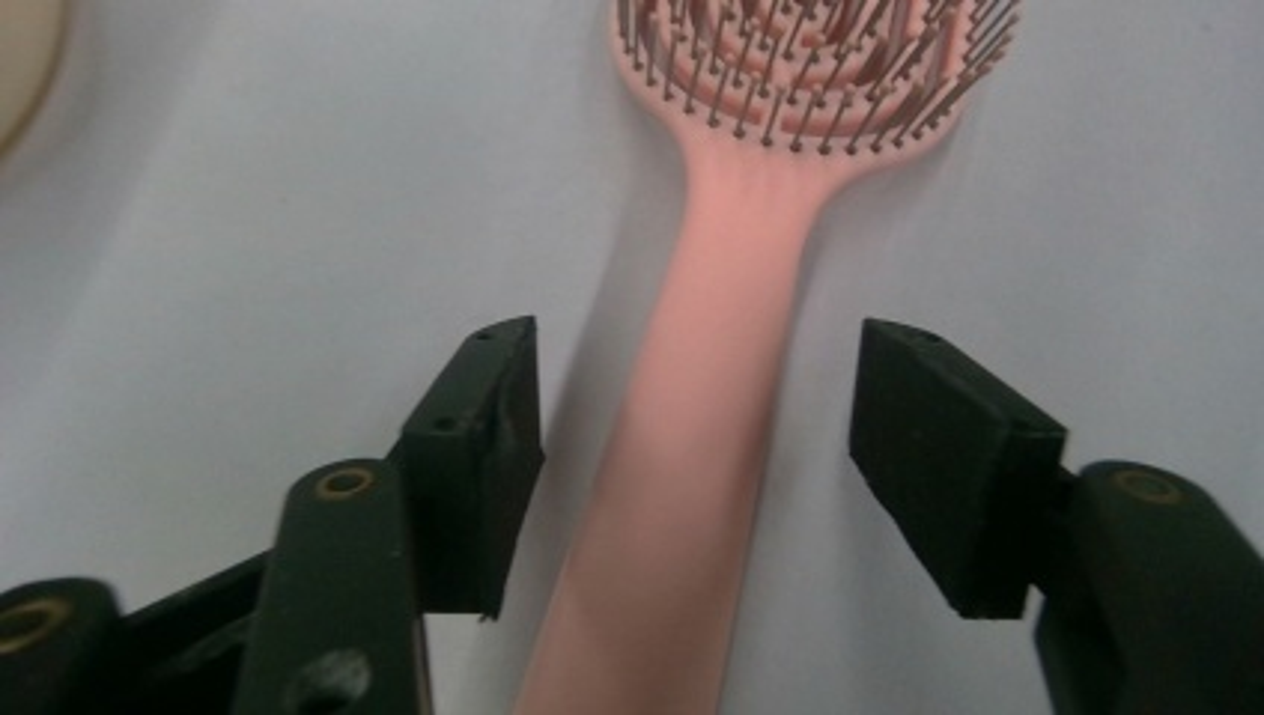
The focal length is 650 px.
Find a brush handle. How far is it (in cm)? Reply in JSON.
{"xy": [630, 659], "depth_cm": 8.5}
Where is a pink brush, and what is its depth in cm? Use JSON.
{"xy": [806, 90], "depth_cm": 10.1}
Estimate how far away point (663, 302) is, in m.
0.098
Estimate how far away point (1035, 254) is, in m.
0.129
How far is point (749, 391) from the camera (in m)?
0.094
